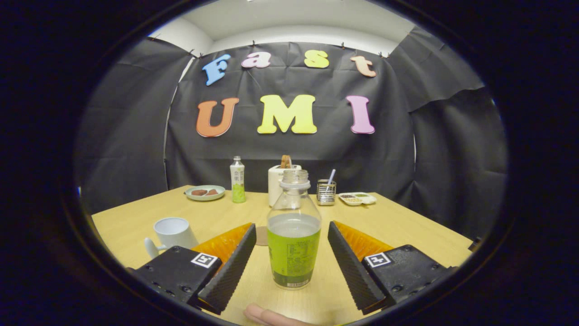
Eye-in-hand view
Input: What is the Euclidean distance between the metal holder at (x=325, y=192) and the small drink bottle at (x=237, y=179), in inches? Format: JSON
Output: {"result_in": 13.8}
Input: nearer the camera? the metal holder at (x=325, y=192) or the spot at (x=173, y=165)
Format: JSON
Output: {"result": "metal holder at (x=325, y=192)"}
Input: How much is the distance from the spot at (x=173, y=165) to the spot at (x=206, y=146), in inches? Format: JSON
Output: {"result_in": 13.0}
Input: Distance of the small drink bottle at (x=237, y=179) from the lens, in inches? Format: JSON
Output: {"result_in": 21.8}
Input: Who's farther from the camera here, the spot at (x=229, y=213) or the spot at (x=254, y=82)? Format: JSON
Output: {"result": "spot at (x=254, y=82)"}
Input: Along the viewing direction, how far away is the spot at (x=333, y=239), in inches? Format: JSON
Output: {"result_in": 5.0}
